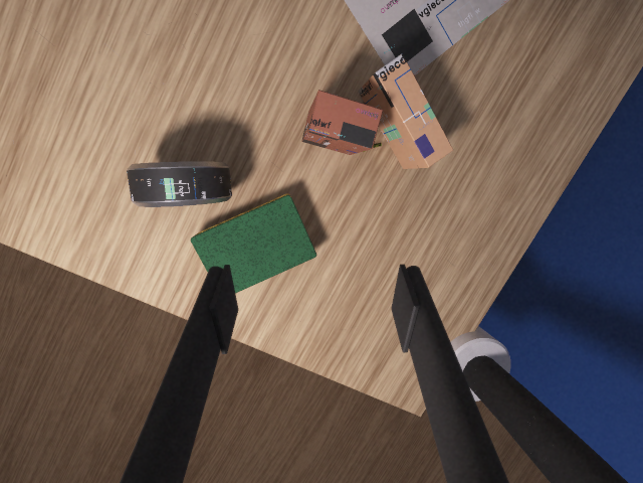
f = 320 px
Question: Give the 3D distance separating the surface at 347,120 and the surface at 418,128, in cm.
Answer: about 7.4 cm

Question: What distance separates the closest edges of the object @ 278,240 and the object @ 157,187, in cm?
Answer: about 1.9 cm

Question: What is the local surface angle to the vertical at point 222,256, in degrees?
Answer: about 90 degrees

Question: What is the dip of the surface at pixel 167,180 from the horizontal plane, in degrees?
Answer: about 1 degree

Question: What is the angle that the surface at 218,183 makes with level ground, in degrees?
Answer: about 58 degrees

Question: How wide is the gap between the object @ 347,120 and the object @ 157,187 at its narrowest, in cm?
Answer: about 7.5 cm

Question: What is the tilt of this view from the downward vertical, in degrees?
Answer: about 14 degrees

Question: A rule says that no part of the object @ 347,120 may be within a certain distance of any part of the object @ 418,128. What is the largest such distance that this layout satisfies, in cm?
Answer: about 1.9 cm

